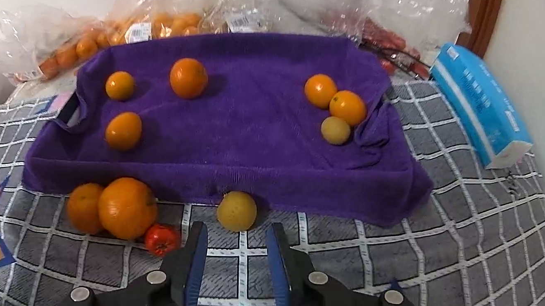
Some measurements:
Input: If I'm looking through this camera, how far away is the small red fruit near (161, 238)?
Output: Close to 0.157 metres.
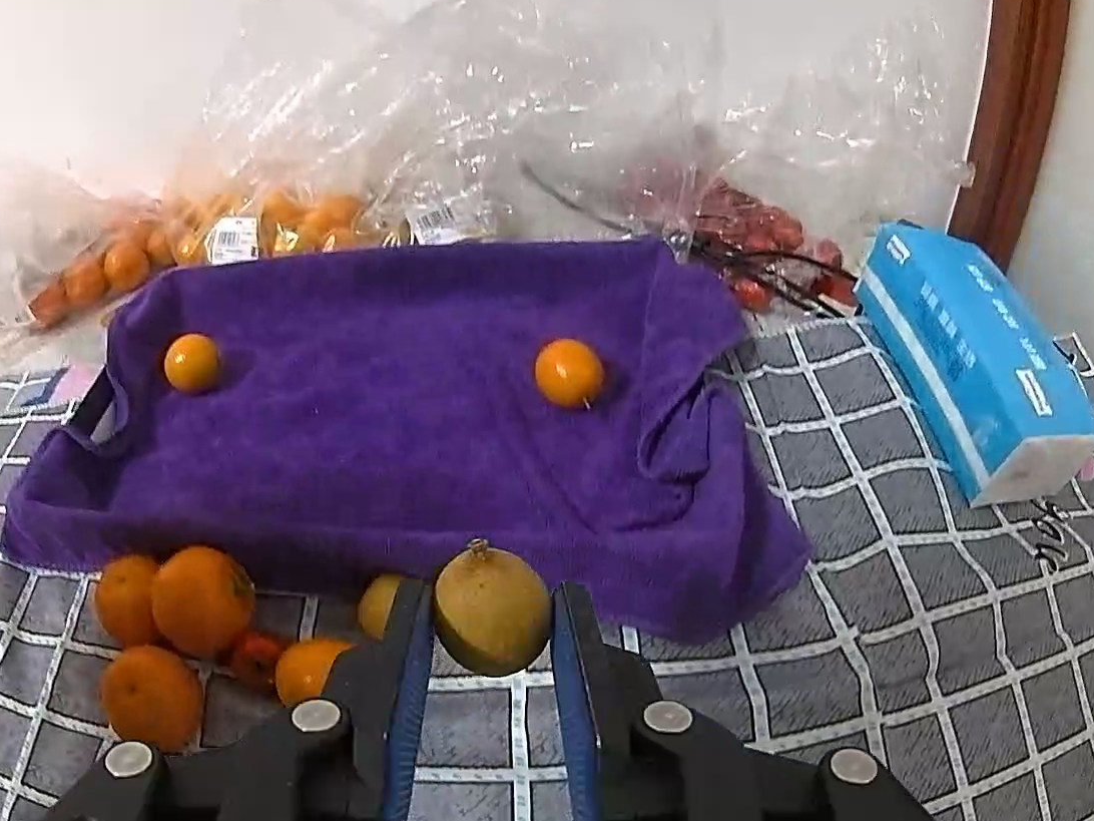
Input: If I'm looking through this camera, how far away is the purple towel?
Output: Close to 0.292 metres.
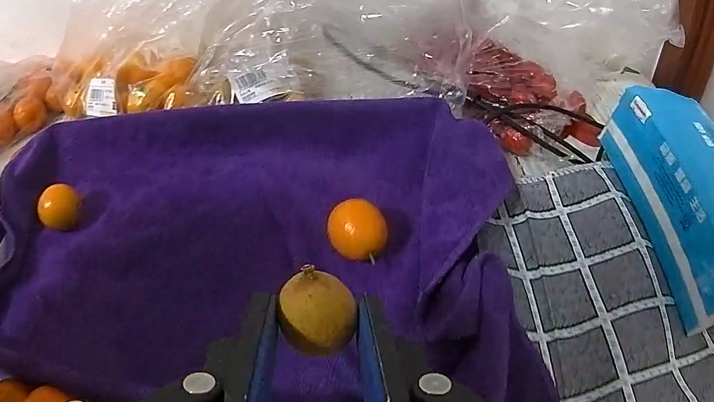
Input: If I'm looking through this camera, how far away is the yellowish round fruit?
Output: Close to 0.110 metres.
